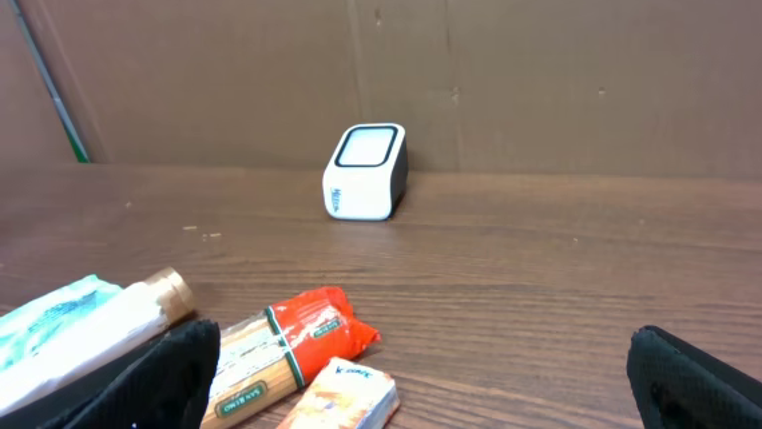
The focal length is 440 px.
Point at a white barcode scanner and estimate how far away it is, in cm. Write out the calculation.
Location: (366, 167)
Opposite edges: (325, 171), (407, 171)
Apparent size = 407 - 325 = 82 px
Real size ≈ 10.6 cm
Depth = focal length · real size / apparent size = 440 · 10.6 / 82 = 56.9 cm
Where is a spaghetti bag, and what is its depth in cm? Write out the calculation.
Location: (281, 346)
Opposite edges: (254, 315), (295, 389)
Apparent size = √((295 - 254)² + (389 - 315)²) = 85 px
Real size ≈ 6.6 cm
Depth = focal length · real size / apparent size = 440 · 6.6 / 85 = 34.2 cm
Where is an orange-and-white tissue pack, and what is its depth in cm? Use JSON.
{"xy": [349, 401], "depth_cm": 27.1}
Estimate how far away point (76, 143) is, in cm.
95.7
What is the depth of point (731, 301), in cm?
35.4
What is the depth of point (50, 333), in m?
0.38
